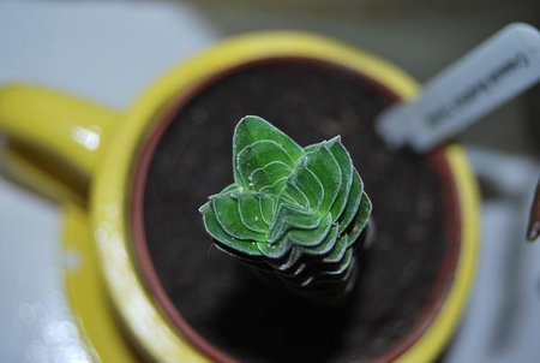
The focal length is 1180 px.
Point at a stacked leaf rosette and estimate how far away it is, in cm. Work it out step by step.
Pixel: (292, 210)
Endpoints: (234, 131), (349, 287)
Apparent size = √((349 - 234)² + (287 - 131)²) = 194 px
Real size ≈ 3.7 cm
Depth = focal length · real size / apparent size = 1180 · 3.7 / 194 = 22.5 cm
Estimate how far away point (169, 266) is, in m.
0.284
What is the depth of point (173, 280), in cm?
28.3
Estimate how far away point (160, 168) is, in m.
0.289
